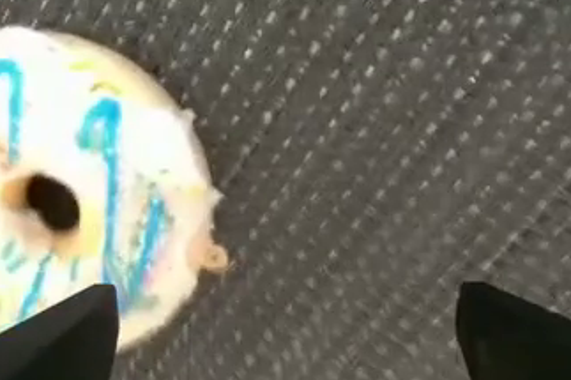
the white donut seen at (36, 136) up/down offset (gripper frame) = up 2.8 centimeters
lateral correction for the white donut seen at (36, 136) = left
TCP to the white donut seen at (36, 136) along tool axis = 2.8 centimeters
